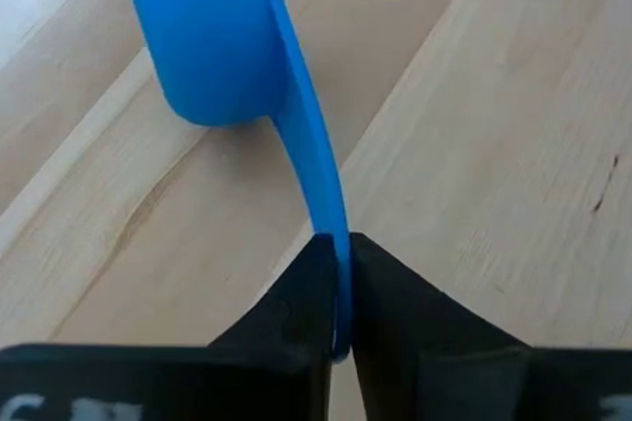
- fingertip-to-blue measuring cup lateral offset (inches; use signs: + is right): -1.1
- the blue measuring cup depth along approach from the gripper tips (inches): 1.3
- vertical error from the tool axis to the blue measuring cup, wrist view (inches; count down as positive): -1.7
